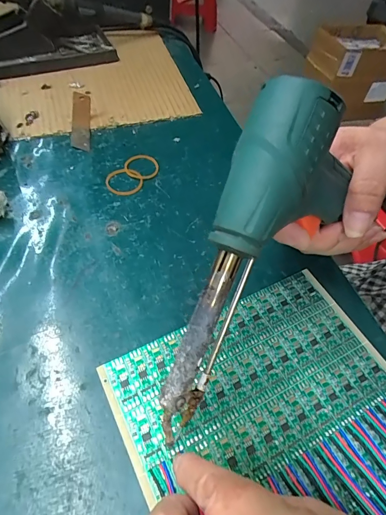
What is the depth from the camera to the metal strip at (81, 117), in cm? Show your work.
Opposite edges: (82, 93), (80, 149)
True span across the line of sight ≈ 5.7 cm
Span in pixels = sqrt((82 - 80)^2 + (149 - 93)^2) = 56 px
Focal length ≈ 350 px
Depth = focal length * true span / span in pixels = 350 * 5.7 / 56 = 35.6 cm
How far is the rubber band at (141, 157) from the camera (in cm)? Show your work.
Opposite edges: (123, 167), (159, 167)
True span across the line of sight ≈ 3.3 cm
Span in pixels = 159 - 123 = 36 px
Depth = focal length * true span / span in pixels = 350 * 3.3 / 36 = 32.1 cm
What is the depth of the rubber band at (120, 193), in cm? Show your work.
Opposite edges: (105, 181), (143, 181)
True span across the line of sight ≈ 3.4 cm
Span in pixels = 143 - 105 = 38 px
Depth = focal length * true span / span in pixels = 350 * 3.4 / 38 = 31.3 cm
